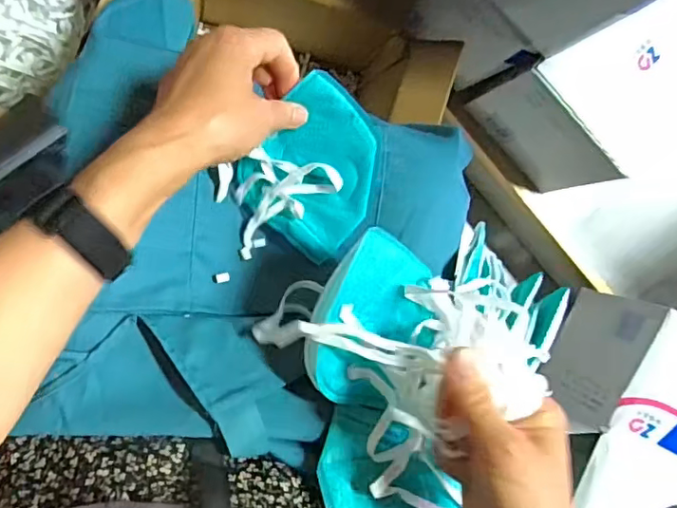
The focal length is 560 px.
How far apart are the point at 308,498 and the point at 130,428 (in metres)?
0.133

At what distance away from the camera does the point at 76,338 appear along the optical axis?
37.4 centimetres

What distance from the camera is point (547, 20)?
69.0 centimetres

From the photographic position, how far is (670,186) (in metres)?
0.956

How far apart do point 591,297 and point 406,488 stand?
0.604 m

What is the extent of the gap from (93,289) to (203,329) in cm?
11.7

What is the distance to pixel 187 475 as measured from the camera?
14.08 inches

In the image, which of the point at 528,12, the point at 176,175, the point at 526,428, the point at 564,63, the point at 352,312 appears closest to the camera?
the point at 176,175

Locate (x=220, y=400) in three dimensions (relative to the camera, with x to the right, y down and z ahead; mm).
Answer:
(-82, 101, 379)

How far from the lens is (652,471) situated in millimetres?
764

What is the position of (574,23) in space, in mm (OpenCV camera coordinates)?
(257, -258, 670)

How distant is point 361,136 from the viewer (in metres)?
0.411

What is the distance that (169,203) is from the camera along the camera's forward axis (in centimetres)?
42.2

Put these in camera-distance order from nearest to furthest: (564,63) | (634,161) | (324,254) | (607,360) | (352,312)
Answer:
(352,312) → (324,254) → (607,360) → (634,161) → (564,63)

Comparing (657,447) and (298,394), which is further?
(657,447)

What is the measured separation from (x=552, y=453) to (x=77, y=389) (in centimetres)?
30.2

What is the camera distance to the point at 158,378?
0.392m

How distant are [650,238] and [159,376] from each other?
2.758 feet

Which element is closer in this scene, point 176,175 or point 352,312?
point 176,175

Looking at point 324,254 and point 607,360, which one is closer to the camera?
point 324,254

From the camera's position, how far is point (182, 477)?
35.6cm

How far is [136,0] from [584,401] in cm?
75.4

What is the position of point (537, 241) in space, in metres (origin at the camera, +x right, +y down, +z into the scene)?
(0.312, -0.020, 0.962)
